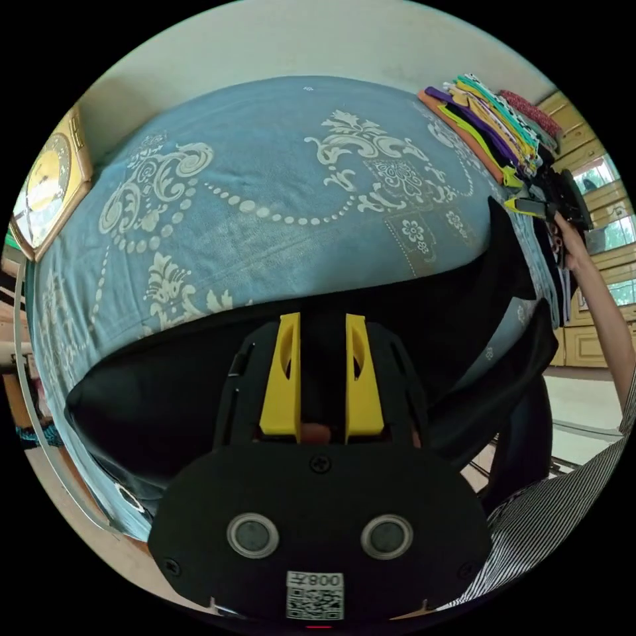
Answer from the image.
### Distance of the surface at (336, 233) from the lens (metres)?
0.240

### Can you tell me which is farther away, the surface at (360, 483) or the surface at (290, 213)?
surface at (290, 213)

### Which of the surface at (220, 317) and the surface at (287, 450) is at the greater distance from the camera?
surface at (220, 317)

